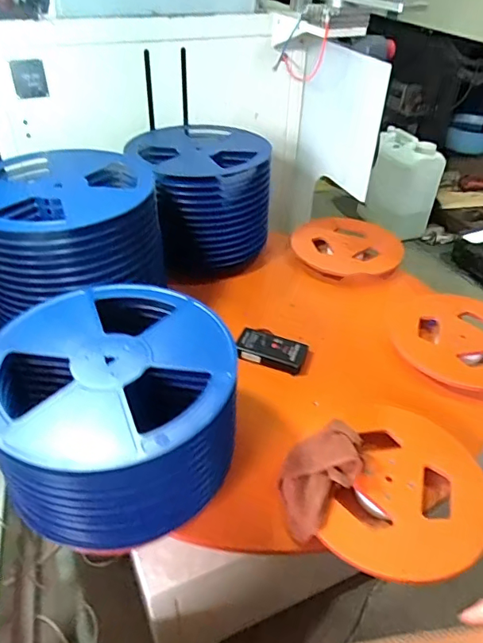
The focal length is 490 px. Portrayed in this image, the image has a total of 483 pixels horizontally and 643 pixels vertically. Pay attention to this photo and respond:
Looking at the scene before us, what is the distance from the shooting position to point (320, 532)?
632mm

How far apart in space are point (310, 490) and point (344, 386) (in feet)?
0.873

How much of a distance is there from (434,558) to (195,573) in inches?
13.09

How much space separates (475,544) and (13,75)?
1.143 m

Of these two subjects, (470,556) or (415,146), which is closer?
(470,556)

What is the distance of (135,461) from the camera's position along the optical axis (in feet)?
1.700

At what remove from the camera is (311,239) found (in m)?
1.193

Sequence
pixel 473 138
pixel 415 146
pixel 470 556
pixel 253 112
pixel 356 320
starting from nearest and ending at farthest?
pixel 470 556, pixel 356 320, pixel 253 112, pixel 415 146, pixel 473 138

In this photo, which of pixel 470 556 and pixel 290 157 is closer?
pixel 470 556

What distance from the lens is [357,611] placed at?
1.047 metres

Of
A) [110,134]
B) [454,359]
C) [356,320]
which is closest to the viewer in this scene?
[454,359]

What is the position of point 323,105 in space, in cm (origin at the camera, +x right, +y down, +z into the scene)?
(20.0, -52.4, 119.3)

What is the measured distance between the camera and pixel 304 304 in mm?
1056

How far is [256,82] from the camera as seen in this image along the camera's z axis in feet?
3.843

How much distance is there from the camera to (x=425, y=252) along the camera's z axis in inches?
79.54

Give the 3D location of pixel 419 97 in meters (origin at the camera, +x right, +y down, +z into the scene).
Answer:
(0.765, -0.963, 2.109)

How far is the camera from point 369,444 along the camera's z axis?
771 mm

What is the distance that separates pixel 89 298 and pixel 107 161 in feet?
1.032

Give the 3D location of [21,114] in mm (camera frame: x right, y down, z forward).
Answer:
(-466, -437, 1038)

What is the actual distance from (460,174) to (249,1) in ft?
4.690

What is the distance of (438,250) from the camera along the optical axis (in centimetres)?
201.8

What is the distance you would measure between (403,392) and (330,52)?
754mm

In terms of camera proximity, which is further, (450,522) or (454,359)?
(454,359)
